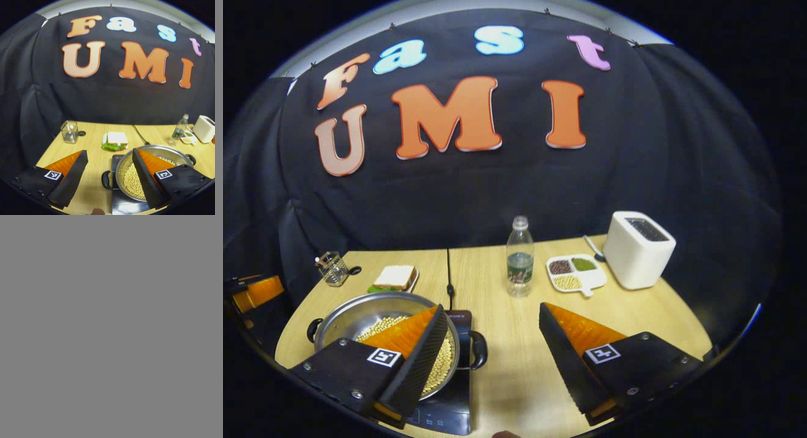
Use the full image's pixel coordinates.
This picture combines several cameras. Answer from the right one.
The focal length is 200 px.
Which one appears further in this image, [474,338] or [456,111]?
[456,111]

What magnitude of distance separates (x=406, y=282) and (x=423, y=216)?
11.84 inches

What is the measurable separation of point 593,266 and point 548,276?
0.14m

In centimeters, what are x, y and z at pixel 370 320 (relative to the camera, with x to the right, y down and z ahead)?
(-26.9, 22.3, 24.7)

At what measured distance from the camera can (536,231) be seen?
2.489ft

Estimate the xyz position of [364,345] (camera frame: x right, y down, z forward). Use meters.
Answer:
(-0.068, 0.068, 0.051)

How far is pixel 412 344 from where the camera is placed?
2.75 inches

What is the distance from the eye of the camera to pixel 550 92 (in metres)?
0.54

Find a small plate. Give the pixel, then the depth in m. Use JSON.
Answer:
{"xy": [412, 283], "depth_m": 0.442}

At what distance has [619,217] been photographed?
50.9 centimetres

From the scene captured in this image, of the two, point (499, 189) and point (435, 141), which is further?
point (499, 189)

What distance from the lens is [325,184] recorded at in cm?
48.9

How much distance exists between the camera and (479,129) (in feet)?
1.81

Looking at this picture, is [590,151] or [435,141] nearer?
[435,141]

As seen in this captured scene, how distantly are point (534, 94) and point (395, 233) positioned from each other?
0.77m

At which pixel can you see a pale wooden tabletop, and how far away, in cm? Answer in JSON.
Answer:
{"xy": [518, 340], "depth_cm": 31.2}

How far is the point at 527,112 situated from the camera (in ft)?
1.84

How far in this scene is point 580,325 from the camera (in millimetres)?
95

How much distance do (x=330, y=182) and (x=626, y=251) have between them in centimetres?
104.6
